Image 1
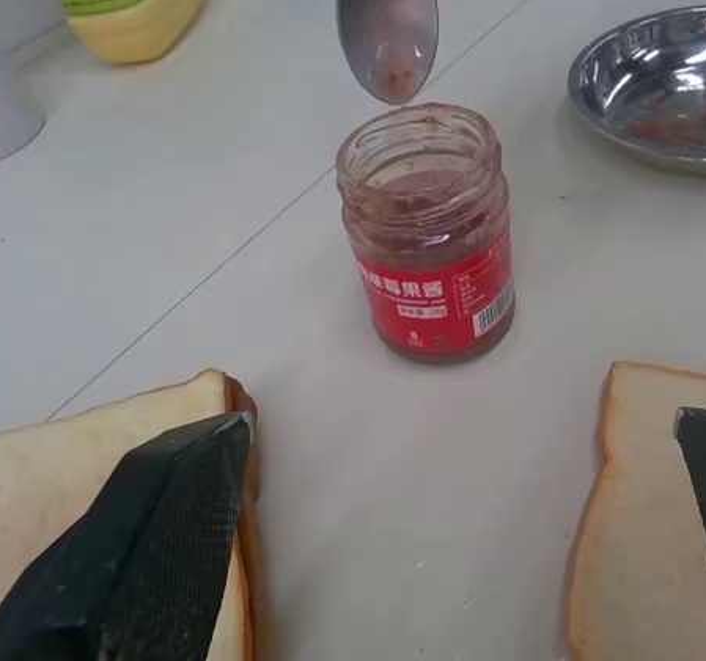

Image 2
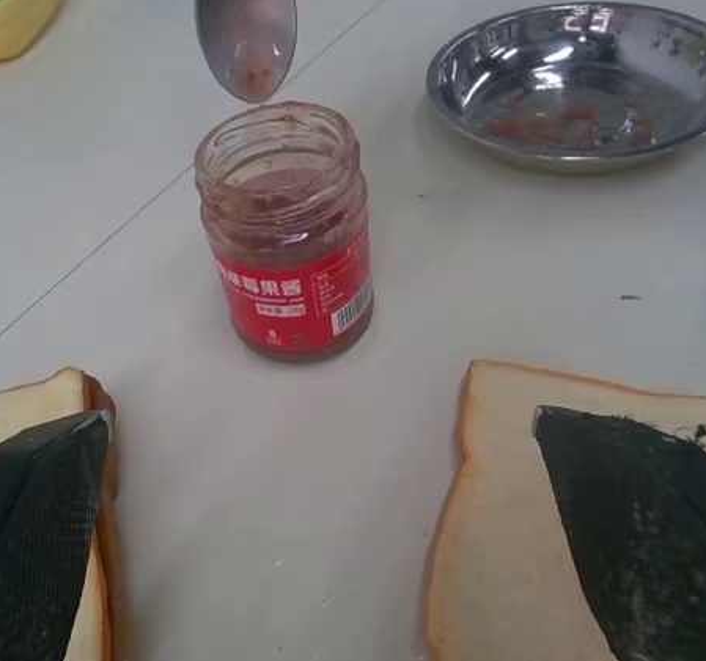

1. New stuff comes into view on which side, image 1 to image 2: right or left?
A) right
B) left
A
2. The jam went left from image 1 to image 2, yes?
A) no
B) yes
B
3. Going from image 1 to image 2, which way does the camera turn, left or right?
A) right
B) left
A
